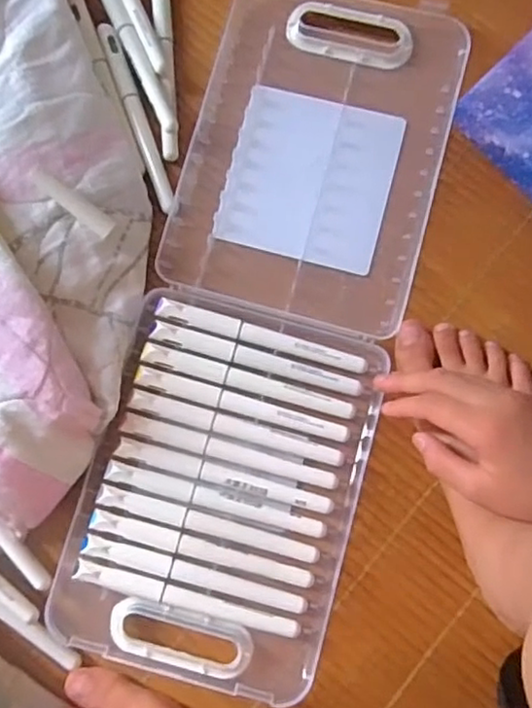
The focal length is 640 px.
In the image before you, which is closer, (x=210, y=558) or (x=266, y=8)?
(x=210, y=558)

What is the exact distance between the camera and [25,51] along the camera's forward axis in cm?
38.5

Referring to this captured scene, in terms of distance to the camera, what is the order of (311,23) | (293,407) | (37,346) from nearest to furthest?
(37,346)
(293,407)
(311,23)

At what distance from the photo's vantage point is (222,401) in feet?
1.252

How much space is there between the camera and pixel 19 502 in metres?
0.358

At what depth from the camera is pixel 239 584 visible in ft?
1.200

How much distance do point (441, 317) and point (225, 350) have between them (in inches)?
5.42

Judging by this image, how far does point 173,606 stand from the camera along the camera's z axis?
1.219ft

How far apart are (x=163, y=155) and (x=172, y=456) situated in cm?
19.5

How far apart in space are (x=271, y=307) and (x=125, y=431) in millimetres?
117

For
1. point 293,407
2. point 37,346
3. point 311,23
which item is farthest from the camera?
point 311,23

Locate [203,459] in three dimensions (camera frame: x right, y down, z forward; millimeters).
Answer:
(-37, 62, 374)

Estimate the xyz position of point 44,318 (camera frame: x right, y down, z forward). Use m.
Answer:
(-0.122, -0.019, 0.351)

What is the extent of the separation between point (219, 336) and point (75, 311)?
87mm

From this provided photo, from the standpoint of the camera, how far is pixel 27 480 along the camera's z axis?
1.171ft

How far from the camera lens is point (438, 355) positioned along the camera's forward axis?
393 mm

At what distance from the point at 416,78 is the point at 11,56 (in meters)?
0.254

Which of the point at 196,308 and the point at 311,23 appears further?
the point at 311,23

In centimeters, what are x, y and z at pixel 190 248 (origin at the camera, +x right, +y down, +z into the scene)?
(-4.9, -6.7, 41.0)

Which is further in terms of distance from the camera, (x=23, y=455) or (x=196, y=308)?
(x=196, y=308)

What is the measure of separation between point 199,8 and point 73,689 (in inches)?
17.31

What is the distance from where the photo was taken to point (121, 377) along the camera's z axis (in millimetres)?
378

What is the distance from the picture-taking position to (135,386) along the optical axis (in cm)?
38.0
